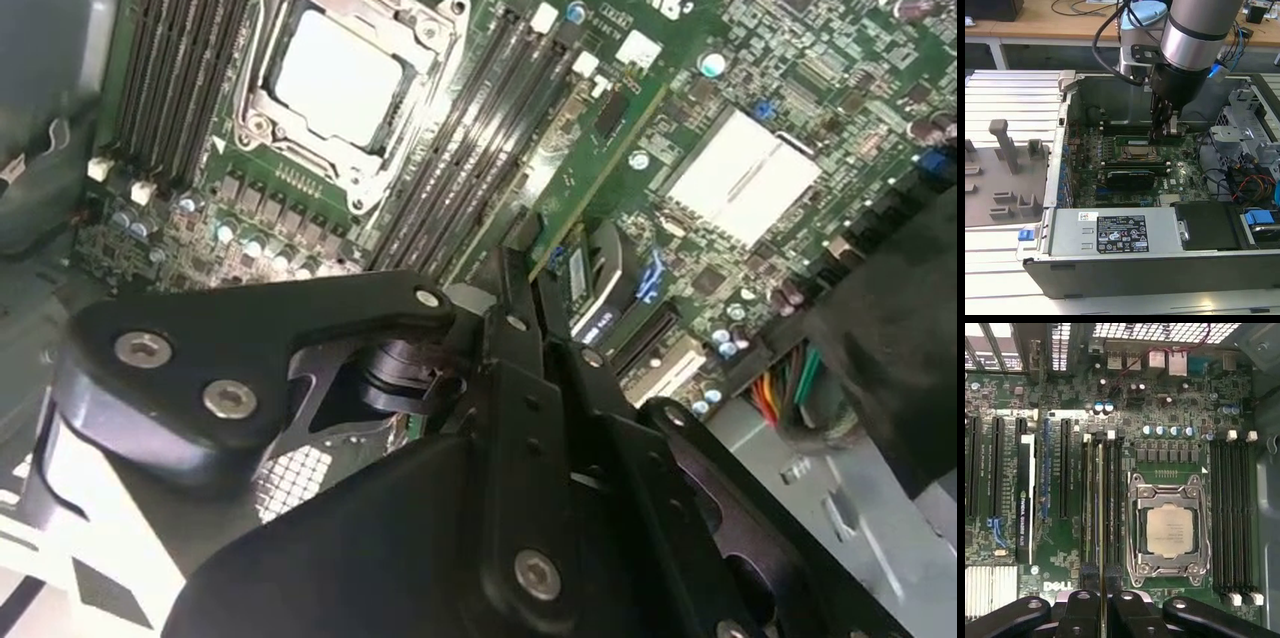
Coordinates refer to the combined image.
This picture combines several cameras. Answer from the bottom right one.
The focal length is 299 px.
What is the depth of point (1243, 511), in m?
0.282
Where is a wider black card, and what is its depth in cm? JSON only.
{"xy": [1024, 496], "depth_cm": 20.2}
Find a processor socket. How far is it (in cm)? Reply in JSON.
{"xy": [1169, 529], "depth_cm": 27.0}
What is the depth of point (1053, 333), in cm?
20.4
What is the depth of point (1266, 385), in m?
0.274
